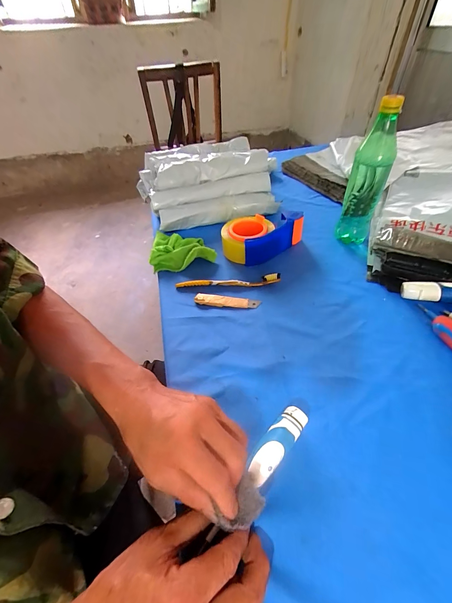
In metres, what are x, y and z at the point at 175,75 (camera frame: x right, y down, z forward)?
(-0.222, -0.994, 1.199)

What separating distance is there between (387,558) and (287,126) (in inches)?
108.10

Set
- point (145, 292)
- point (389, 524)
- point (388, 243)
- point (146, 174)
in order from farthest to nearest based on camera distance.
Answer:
point (145, 292), point (146, 174), point (388, 243), point (389, 524)

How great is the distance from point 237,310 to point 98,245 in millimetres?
1555

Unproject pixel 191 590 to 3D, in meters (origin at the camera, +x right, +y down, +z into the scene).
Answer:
(-0.024, 0.198, 0.187)

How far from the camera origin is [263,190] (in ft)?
2.071

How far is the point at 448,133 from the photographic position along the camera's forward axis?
2.967 ft

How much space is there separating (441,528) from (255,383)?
8.61 inches

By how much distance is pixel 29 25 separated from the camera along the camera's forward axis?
170.6 cm

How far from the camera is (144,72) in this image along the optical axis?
3.827 feet

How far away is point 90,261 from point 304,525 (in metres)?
1.688

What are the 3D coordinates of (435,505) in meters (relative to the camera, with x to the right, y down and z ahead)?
(0.204, 0.199, 0.266)

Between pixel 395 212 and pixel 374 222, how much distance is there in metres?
0.055

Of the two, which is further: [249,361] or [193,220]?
[193,220]

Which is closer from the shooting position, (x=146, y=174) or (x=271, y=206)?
(x=271, y=206)

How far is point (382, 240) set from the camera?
528 millimetres

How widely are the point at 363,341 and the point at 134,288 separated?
4.280 ft

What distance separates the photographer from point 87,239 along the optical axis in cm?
176.5

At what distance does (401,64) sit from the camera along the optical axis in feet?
4.906

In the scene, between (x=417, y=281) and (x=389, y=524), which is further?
(x=417, y=281)

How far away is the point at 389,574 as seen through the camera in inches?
9.20

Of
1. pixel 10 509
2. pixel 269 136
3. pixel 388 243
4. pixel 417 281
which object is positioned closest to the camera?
pixel 10 509

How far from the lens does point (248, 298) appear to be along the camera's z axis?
46.7 cm
